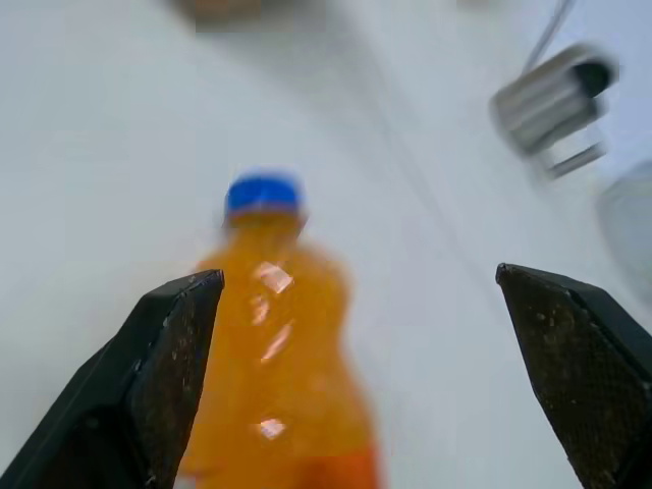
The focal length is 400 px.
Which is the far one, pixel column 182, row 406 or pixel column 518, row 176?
Pixel column 518, row 176
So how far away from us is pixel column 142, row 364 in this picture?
62 mm
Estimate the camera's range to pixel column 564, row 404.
75 mm
